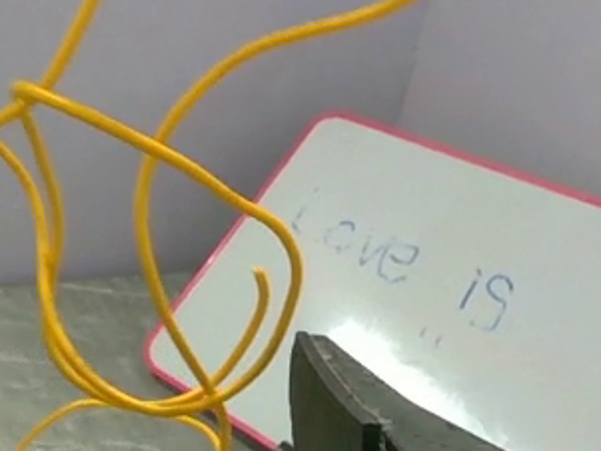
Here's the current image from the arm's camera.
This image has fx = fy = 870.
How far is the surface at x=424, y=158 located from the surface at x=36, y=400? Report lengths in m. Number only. 0.388
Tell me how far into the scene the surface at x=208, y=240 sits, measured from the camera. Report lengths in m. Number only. 0.940
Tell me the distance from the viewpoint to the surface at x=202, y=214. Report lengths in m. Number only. 0.920
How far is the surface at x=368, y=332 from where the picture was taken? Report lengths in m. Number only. 0.702
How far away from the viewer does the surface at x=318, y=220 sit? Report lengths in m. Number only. 0.773
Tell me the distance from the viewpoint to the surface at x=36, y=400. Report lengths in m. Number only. 0.680
